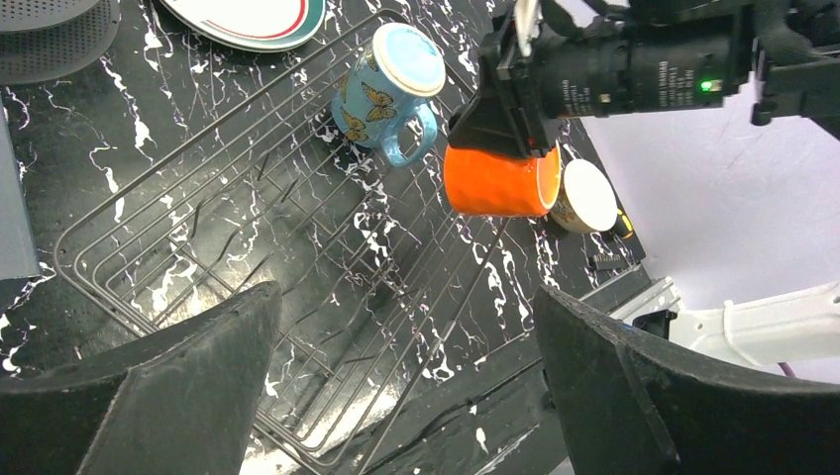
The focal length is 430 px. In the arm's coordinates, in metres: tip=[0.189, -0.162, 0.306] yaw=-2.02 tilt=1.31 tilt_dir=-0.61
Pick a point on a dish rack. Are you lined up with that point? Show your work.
Dish rack: at (284, 207)
Spot straight below the gripper: (240, 366)
Gap right in the image ≈ 0.021 m
Gap up in the image ≈ 0.164 m
Image right, in the arm's axes = (cos(yaw), sin(yaw)) = (cos(-2.02), sin(-2.02)) = (-0.434, -0.901)
Image up, in the arm's axes = (-sin(yaw), cos(yaw)) = (0.901, -0.434)
Move = gap right × image right + gap up × image up = 0.021 × (-0.434, -0.901) + 0.164 × (0.901, -0.434) = (0.139, -0.090) m
Goal = tip + move = (0.189, -0.162) + (0.139, -0.090) = (0.328, -0.252) m
Distance to move = √(0.139² + (-0.090)²) = 0.166 m
Lined up (within 0.02 m)? 0.166 ≥ 0.02, so no
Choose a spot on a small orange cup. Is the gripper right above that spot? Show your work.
Small orange cup: at (497, 185)
Spot straight below the gripper: (240, 366)
Gap right in the image ≈ 0.162 m
Gap up in the image ≈ 0.148 m
Image right, in the arm's axes = (cos(yaw), sin(yaw)) = (cos(-2.02), sin(-2.02)) = (-0.434, -0.901)
Image up, in the arm's axes = (-sin(yaw), cos(yaw)) = (0.901, -0.434)
Move = gap right × image right + gap up × image up = 0.162 × (-0.434, -0.901) + 0.148 × (0.901, -0.434) = (0.063, -0.210) m
Goal = tip + move = (0.189, -0.162) + (0.063, -0.210) = (0.252, -0.372) m
Distance to move = √(0.063² + (-0.210)²) = 0.219 m
Lined up (within 0.02 m)? 0.219 ≥ 0.02, so no
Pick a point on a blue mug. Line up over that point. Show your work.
Blue mug: at (394, 78)
Spot straight below the gripper: (240, 366)
Gap right in the image ≈ 0.075 m
Gap up in the image ≈ 0.254 m
Image right, in the arm's axes = (cos(yaw), sin(yaw)) = (cos(-2.02), sin(-2.02)) = (-0.434, -0.901)
Image up, in the arm's axes = (-sin(yaw), cos(yaw)) = (0.901, -0.434)
Move = gap right × image right + gap up × image up = 0.075 × (-0.434, -0.901) + 0.254 × (0.901, -0.434) = (0.196, -0.178) m
Goal = tip + move = (0.189, -0.162) + (0.196, -0.178) = (0.385, -0.340) m
Distance to move = √(0.196² + (-0.178)²) = 0.265 m
Lined up before the move (within 0.02 m)? 0.265 ≥ 0.02, so no
